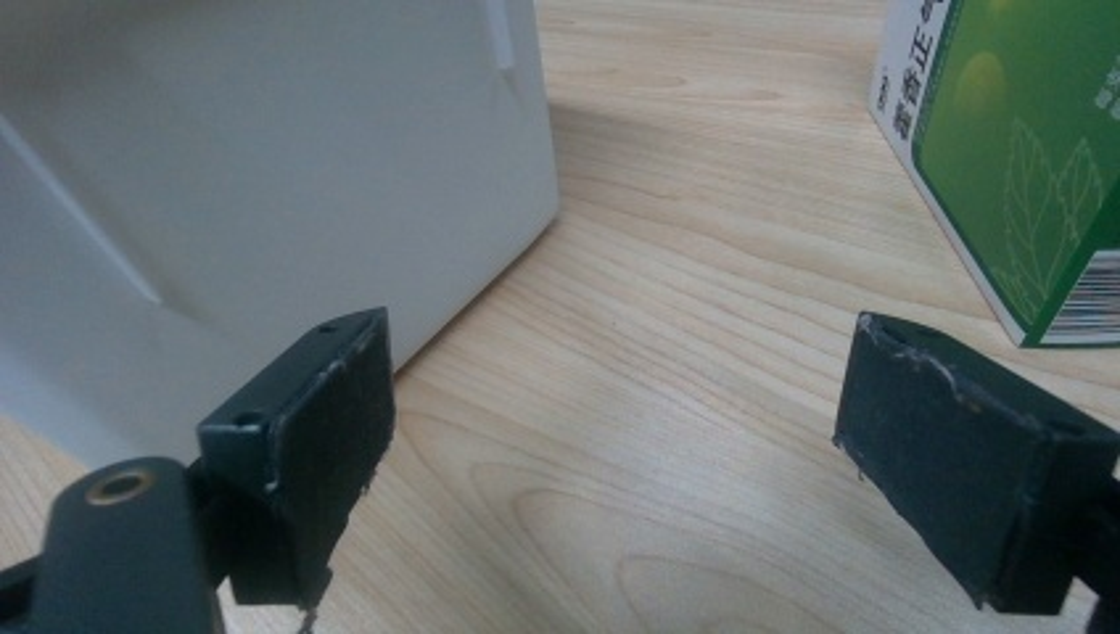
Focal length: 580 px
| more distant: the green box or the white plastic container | the green box |
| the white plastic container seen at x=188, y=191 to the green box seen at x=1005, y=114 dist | 193 millimeters |
